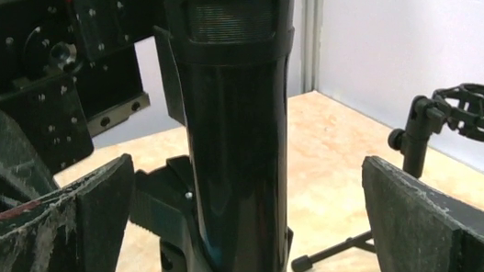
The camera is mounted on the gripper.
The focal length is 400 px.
Quick one: lateral offset from the jaws to the black microphone at (230, 118)?
5 millimeters to the left, roughly.
